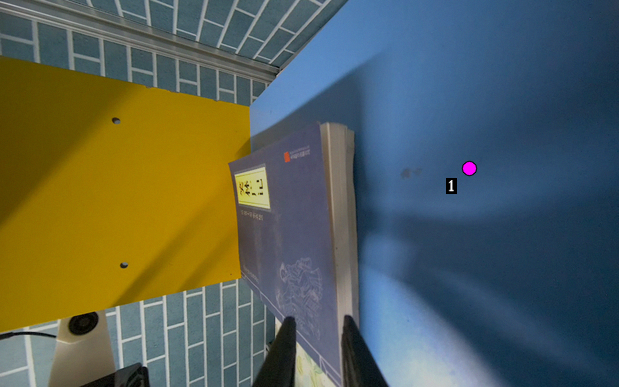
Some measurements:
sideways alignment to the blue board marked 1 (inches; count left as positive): -2
